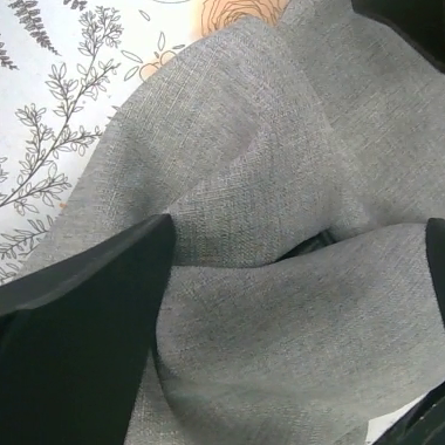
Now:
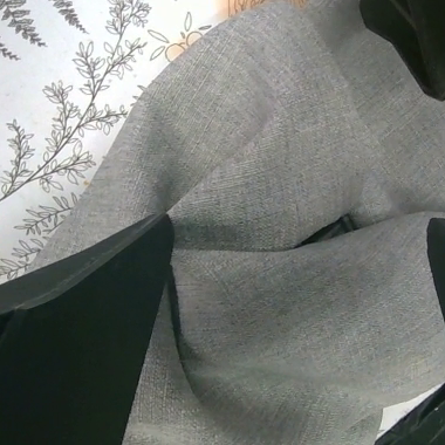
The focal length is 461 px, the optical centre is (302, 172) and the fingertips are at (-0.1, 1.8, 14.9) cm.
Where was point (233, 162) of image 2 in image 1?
[219, 175]
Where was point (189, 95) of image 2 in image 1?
[162, 113]
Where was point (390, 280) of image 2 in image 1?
[370, 293]
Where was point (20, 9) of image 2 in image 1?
out of view
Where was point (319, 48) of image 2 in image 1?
[293, 66]
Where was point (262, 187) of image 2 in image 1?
[247, 201]
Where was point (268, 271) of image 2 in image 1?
[248, 288]
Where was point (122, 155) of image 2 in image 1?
[96, 175]
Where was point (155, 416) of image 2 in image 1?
[133, 439]
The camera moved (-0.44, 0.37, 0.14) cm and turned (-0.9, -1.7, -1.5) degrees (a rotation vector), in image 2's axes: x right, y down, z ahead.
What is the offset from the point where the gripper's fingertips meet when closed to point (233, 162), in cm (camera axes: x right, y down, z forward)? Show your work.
Match in image 1: (219, 175)
Lens distortion: small
Corrected for the turn = (219, 175) rotated by (0.9, 1.7, 1.5) degrees = (233, 166)
Disparity in y = 166 - 162 = 4 px, too small to triangulate
Depth ≈ 17.6 cm
Right of the camera = (x - centre x) * depth / focal length = (233 - 302) * 17.6 / 461 = -2.6 cm
Down from the camera = (y - centre y) * depth / focal length = (162 - 172) * 17.6 / 461 = -0.4 cm
From the fingertips = (right, down, depth) - fingertips = (-2.6, -0.4, 17.6) - (-0.1, 1.8, 14.9) = (-2.5, -2.2, 2.7) cm
Between the fingers? no
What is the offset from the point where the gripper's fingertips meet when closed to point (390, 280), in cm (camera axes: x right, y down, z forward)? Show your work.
Match in image 1: (370, 293)
Lens distortion: small, but the shift is too small to rely on once the turn is undone
Depth ≈ 19.3 cm
Right of the camera = (x - centre x) * depth / focal length = (390 - 302) * 19.3 / 461 = 3.7 cm
Down from the camera = (y - centre y) * depth / focal length = (280 - 172) * 19.3 / 461 = 4.5 cm
From the fingertips = (right, down, depth) - fingertips = (3.7, 4.5, 19.3) - (-0.1, 1.8, 14.9) = (3.8, 2.7, 4.4) cm
Between the fingers? no
